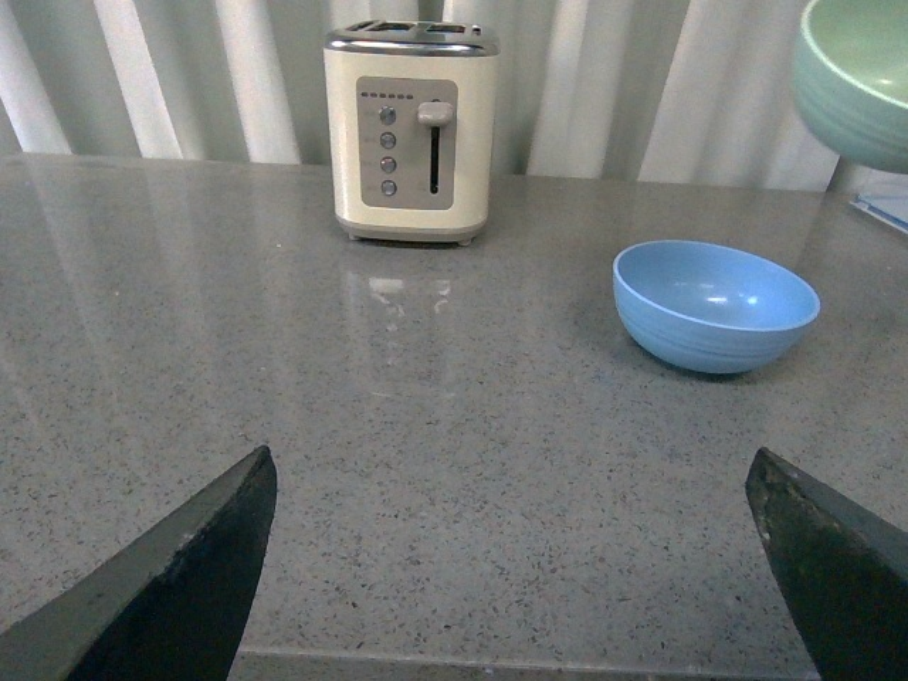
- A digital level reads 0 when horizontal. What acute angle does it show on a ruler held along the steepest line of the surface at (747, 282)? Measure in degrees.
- 76 degrees
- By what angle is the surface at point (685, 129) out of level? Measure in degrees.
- 84 degrees
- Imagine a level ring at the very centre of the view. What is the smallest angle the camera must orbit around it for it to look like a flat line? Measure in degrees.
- 31 degrees
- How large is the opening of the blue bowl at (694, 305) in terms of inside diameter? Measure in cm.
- 12.7 cm
